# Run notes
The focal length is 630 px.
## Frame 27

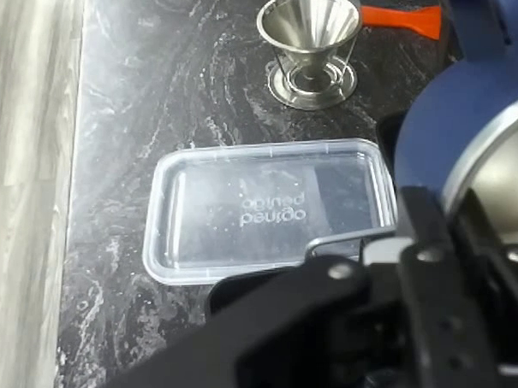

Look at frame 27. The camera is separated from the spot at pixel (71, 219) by 60.6 centimeters.
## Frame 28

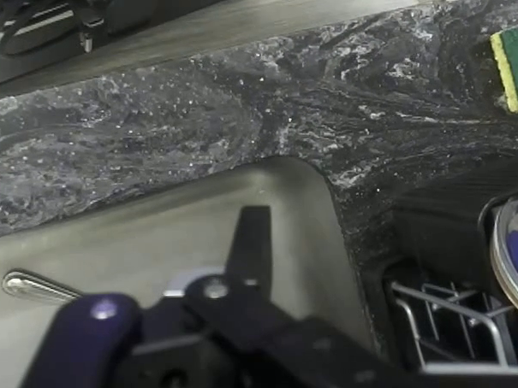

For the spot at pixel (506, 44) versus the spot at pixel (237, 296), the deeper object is the spot at pixel (506, 44).
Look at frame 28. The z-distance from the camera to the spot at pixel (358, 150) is 48.0 centimeters.
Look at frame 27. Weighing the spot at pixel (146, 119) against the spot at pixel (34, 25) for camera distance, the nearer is the spot at pixel (146, 119).
